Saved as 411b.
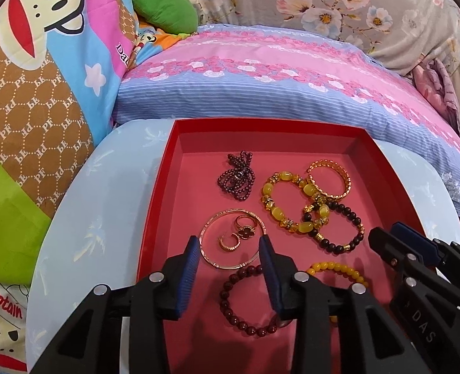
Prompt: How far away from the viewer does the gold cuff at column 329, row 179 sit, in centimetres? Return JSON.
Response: {"result_cm": 21.1}

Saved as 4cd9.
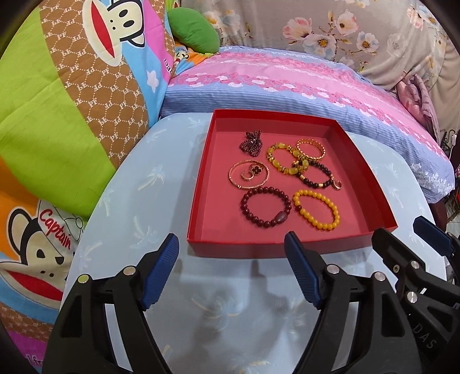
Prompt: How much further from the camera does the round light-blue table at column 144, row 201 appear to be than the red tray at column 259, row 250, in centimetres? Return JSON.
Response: {"result_cm": 7.1}

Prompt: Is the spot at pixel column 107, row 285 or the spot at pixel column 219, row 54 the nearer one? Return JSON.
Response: {"result": "spot at pixel column 107, row 285"}

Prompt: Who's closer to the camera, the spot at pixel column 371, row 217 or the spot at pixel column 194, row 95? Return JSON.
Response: {"result": "spot at pixel column 371, row 217"}

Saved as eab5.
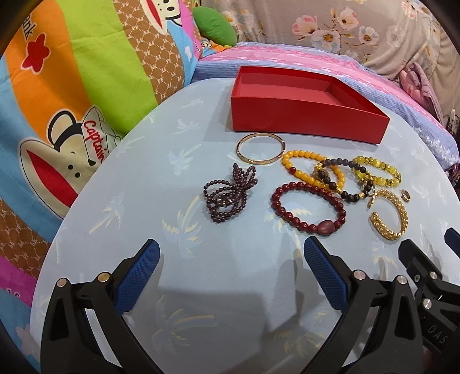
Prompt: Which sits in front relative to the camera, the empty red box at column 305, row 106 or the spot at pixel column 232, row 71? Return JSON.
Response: {"result": "empty red box at column 305, row 106"}

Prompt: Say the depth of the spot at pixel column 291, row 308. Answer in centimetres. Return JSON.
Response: {"result_cm": 9.4}

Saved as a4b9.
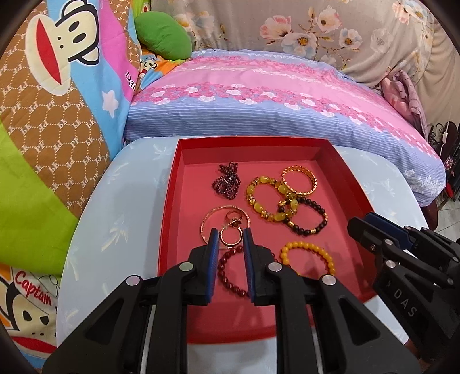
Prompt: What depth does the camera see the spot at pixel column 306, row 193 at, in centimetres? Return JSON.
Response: {"result_cm": 23.1}

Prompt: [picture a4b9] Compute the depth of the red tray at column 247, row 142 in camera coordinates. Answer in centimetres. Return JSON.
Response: {"result_cm": 25.3}

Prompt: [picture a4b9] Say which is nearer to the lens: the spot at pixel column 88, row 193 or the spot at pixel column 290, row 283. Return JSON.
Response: {"result": "spot at pixel column 290, row 283"}

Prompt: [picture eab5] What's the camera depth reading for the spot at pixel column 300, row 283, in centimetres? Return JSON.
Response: {"result_cm": 10.5}

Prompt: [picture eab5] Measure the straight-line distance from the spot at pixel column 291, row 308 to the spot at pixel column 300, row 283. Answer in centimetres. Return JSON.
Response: {"result_cm": 2.0}

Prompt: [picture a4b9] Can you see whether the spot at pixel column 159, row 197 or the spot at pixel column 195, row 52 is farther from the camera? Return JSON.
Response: {"result": "spot at pixel column 195, row 52"}

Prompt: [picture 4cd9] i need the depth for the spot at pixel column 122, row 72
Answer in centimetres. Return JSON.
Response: {"result_cm": 23.8}

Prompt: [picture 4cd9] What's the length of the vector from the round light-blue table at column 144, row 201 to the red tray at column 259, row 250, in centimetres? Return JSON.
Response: {"result_cm": 16.8}

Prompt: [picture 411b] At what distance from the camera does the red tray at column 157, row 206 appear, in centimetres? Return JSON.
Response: {"result_cm": 14.3}

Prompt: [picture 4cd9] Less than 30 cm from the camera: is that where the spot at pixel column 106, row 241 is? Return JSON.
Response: {"result": true}

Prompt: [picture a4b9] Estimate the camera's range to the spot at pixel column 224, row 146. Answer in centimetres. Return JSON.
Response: {"result_cm": 25.4}

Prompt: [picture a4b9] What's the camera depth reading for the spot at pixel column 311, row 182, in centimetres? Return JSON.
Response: {"result_cm": 25.5}

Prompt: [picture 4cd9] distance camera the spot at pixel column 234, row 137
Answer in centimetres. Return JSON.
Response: {"result_cm": 31.5}

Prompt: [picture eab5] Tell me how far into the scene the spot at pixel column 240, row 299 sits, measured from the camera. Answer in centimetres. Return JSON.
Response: {"result_cm": 10.2}

